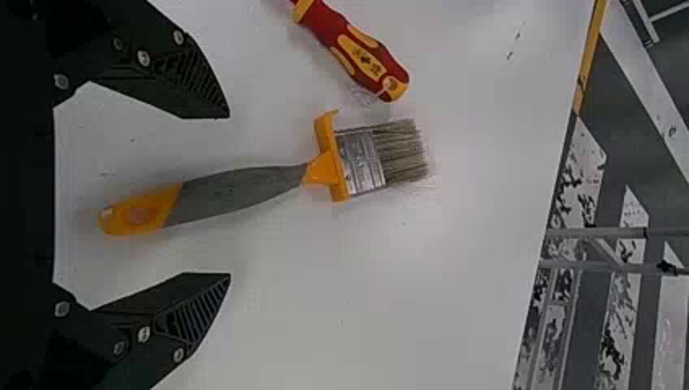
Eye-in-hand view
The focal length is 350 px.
> Which way could the brush handle at 218,194 slide in the image and risk hitting the red-and-yellow handle at 363,54, right or left?
right
> To swap the red-and-yellow handle at 363,54 and the brush handle at 218,194, which way should someone at the camera slide the red-and-yellow handle at 363,54, right or left?
left
